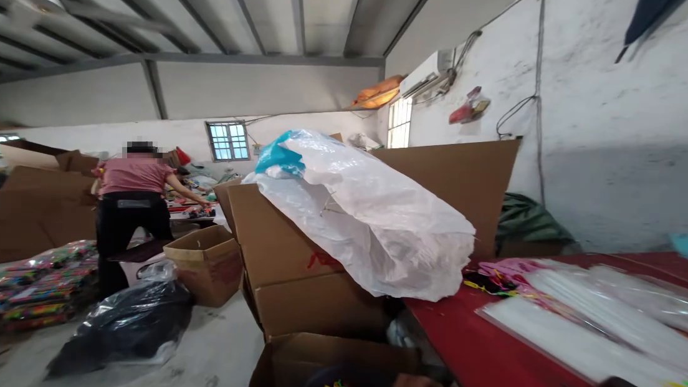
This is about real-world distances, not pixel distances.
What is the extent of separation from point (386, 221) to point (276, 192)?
289 mm

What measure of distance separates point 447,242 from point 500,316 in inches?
18.47

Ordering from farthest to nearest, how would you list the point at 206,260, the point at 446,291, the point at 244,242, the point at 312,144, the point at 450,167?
the point at 206,260 → the point at 450,167 → the point at 244,242 → the point at 446,291 → the point at 312,144

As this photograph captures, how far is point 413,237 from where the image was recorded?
1.295ft

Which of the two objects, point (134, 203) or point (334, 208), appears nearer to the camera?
point (334, 208)

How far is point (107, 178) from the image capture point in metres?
0.958

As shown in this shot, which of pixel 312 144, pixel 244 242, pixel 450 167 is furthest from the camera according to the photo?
pixel 450 167

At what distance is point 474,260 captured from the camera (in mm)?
886

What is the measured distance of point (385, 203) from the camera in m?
0.255

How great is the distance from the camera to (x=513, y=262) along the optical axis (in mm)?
853

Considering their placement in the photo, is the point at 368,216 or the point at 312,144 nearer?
the point at 368,216

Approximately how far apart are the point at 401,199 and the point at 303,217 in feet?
0.861

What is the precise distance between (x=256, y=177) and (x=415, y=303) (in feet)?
2.193

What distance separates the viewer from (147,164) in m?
1.122

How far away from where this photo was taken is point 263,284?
1.944ft

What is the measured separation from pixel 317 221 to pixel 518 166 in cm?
175.4

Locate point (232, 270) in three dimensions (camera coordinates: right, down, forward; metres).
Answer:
(-0.787, 0.729, 1.264)

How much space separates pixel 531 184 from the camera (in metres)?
1.596

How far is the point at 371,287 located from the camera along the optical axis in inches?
18.83

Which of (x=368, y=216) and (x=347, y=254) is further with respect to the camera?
(x=347, y=254)

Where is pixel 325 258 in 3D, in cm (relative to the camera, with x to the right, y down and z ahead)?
(-6.3, 29.7, 66.3)

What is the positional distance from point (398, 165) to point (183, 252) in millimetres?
1283

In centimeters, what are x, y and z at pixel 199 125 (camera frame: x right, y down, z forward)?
(-267.0, -168.2, 331.6)
